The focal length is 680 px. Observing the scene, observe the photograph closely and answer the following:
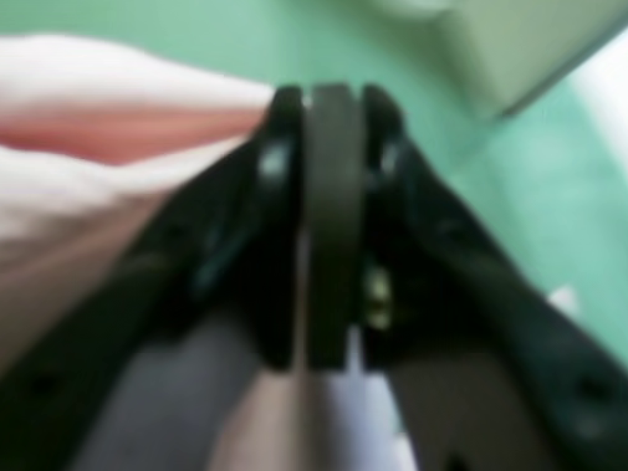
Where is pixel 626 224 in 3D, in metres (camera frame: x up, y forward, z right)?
(0.010, 0.521, 0.240)

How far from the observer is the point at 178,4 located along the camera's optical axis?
1.362 ft

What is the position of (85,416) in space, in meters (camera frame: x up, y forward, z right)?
(-0.015, 0.060, -0.020)

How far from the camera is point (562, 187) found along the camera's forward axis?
0.509 meters

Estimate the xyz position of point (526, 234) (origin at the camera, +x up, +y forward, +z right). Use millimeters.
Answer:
(2, 471, 147)

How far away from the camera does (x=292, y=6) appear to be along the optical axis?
46.3 cm

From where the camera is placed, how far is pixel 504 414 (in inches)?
2.61

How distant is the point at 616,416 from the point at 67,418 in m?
0.047

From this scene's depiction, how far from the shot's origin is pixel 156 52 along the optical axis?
1.283 feet

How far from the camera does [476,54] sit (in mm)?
526

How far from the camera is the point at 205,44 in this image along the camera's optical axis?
1.352 feet

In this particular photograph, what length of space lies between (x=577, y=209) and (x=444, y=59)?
152 mm

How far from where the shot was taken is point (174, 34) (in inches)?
15.87

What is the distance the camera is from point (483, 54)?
1.712 ft
